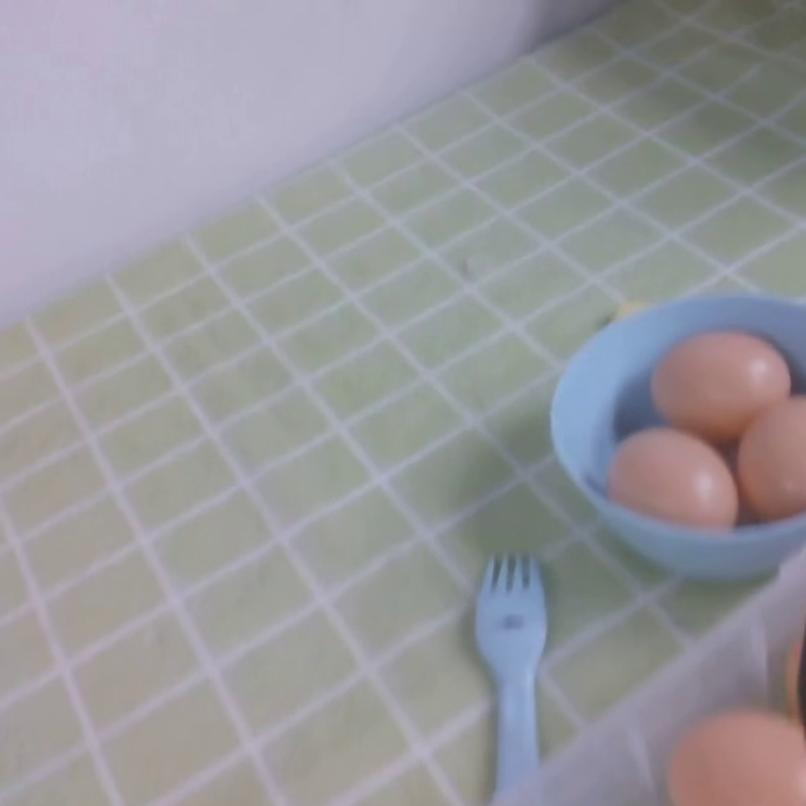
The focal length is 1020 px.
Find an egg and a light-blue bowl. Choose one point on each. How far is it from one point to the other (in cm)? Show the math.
Egg: at (717, 378), depth ≈ 39.0 cm
Light-blue bowl: at (601, 403), depth ≈ 41.2 cm
Offset in the image plane ≈ 4.3 cm
Depth offset = 41.2 - 39.0 = 2.2 cm
Total distance = √(offset in the image plane² + depth offset²) = √(4.3² + 2.2²) = 4.8 cm
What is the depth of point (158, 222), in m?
0.588
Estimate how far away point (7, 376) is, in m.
0.536
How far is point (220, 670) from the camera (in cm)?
37.6
